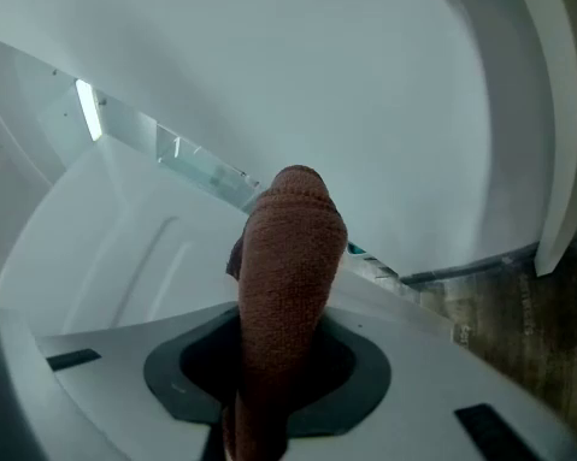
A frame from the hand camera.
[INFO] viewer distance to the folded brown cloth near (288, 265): 61 mm.
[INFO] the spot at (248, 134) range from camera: 243 mm.
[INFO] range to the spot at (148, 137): 2537 mm.
